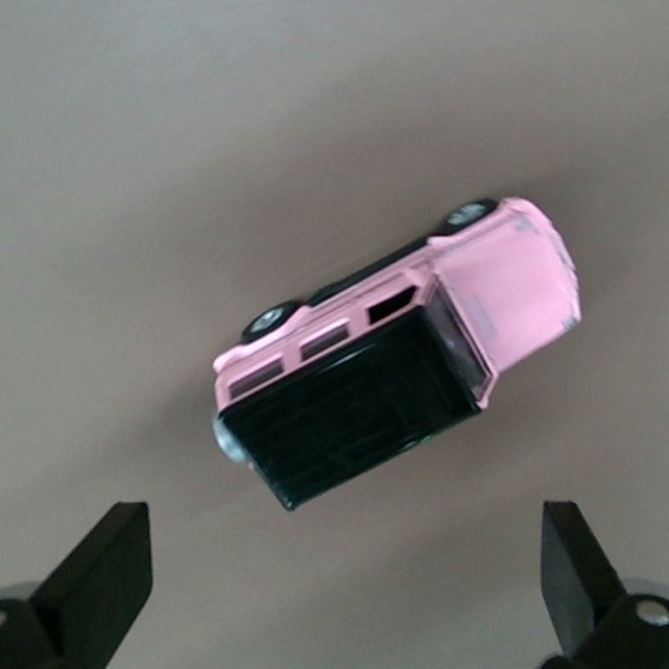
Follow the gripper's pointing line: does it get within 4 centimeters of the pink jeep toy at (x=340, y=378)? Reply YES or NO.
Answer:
YES
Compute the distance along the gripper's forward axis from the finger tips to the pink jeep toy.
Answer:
3.8 centimeters
